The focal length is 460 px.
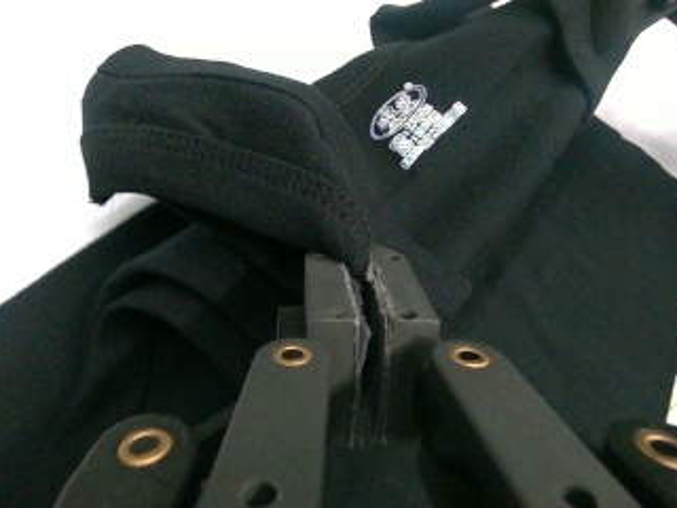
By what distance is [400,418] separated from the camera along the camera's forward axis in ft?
0.273

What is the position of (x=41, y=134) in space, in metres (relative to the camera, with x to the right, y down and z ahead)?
(-0.110, -0.044, 0.163)

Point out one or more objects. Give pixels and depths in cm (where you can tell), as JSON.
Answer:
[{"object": "small pale printed logo", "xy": [417, 113], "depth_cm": 16.5}, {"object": "black garment", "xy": [519, 231]}]

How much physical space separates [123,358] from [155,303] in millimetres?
35

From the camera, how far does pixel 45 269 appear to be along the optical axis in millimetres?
141

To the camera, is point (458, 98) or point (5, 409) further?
point (458, 98)

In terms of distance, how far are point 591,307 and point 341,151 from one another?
0.167m

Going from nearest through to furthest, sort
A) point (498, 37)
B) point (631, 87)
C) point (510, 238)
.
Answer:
point (498, 37) < point (510, 238) < point (631, 87)

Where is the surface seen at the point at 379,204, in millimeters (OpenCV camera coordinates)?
(12, -15, 142)

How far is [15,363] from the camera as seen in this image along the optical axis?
0.125 meters

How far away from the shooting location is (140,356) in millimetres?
131

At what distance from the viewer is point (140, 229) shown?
0.510ft

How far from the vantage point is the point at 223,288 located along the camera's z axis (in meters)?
0.112

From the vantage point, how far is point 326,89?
0.540ft

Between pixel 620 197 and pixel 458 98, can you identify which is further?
pixel 620 197

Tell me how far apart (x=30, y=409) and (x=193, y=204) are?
0.254 ft

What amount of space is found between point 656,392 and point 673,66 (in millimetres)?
311

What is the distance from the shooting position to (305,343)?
2.90 inches
